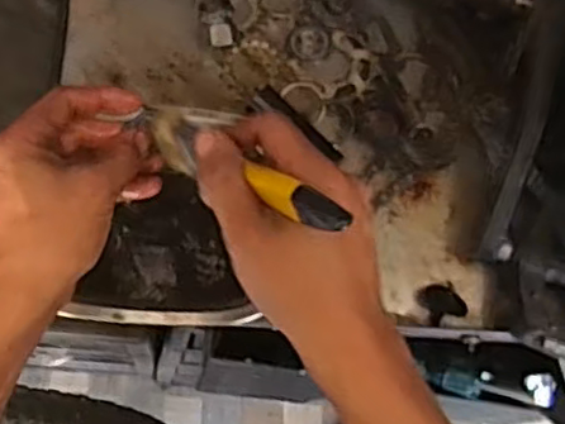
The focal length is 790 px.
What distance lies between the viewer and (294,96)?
60.8 cm

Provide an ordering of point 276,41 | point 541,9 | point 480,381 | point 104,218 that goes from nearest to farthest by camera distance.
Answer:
1. point 104,218
2. point 541,9
3. point 276,41
4. point 480,381

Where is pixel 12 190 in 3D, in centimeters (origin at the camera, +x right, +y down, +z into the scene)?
(-14.7, -1.1, 41.7)

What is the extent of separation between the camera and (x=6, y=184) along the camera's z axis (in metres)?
0.418

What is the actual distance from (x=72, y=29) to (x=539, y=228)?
1.230 feet

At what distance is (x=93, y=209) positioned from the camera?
426mm

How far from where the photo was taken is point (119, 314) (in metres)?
0.537

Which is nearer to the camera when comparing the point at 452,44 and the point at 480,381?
the point at 452,44

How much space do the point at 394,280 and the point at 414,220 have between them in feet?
0.159

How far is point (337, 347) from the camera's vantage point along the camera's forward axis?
401 mm

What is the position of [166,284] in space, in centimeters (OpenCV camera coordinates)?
(-8.3, 5.0, 56.2)

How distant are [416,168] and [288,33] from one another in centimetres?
14.3

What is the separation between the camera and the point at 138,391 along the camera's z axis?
1.340m

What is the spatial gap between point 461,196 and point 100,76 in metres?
0.286

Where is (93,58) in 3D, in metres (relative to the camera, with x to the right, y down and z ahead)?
(-0.147, -0.119, 0.597)

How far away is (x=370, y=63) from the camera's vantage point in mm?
624

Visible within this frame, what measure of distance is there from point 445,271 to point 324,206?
24.5 centimetres

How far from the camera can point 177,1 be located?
24.33 inches

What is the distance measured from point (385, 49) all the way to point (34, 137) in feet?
1.015

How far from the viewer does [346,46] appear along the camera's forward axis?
0.626 m

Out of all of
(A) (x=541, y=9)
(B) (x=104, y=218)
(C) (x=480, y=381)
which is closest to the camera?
(B) (x=104, y=218)

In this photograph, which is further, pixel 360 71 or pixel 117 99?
pixel 360 71

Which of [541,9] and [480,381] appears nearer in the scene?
[541,9]
